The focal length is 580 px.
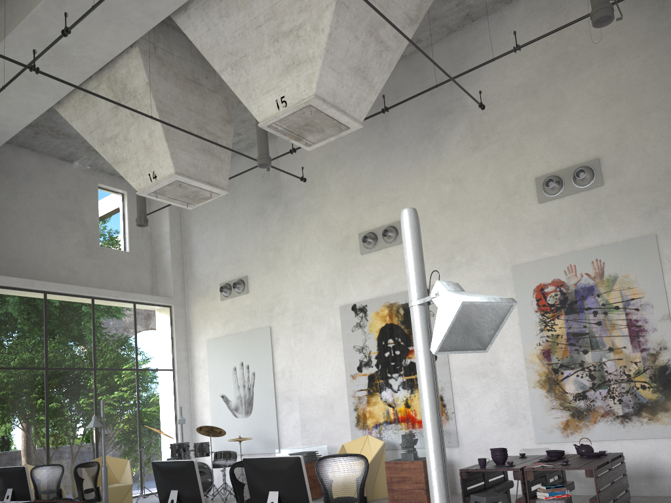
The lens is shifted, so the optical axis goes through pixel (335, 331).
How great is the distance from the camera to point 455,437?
10394 millimetres

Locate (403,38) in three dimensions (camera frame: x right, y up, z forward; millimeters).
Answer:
(1010, 4368, 8570)

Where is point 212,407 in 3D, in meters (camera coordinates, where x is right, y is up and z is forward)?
(-3.21, -1.98, 15.04)

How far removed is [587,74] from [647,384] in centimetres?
509

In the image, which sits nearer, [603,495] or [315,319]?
[603,495]

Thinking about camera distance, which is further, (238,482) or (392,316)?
(392,316)

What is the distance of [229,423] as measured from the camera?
14624mm

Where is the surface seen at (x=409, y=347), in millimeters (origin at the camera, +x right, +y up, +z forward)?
(1421, -307, 11093)

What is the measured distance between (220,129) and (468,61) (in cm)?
479

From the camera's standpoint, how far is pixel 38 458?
26.7 meters

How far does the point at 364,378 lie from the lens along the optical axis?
38.3 feet

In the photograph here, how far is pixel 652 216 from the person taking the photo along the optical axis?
8699 millimetres

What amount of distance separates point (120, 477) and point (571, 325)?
31.5ft

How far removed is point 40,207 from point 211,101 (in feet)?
19.7

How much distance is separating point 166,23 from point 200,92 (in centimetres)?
121

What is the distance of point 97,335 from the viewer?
33248mm

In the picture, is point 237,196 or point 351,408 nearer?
point 351,408

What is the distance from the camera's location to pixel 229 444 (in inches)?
573

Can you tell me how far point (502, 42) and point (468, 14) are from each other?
83 cm

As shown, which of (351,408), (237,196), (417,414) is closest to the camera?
(417,414)

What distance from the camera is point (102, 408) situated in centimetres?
911

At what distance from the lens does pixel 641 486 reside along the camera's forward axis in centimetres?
857

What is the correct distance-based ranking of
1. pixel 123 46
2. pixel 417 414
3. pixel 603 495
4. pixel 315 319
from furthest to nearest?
1. pixel 315 319
2. pixel 417 414
3. pixel 123 46
4. pixel 603 495
